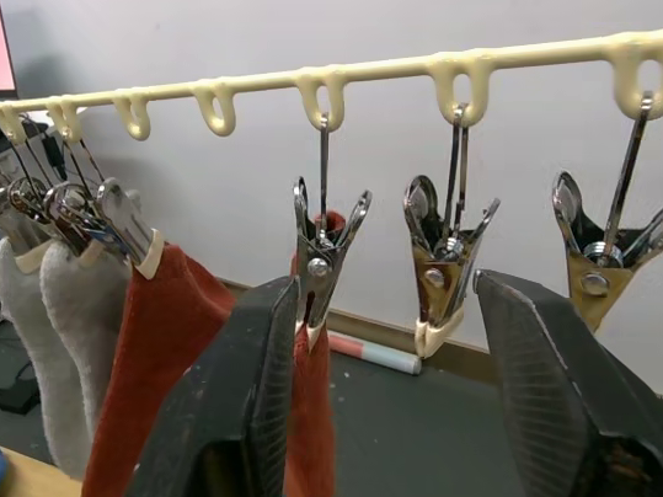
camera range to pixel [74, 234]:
20.4 cm
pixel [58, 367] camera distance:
24.7 cm
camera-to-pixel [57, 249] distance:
21.0 cm
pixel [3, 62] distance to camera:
105.6 cm
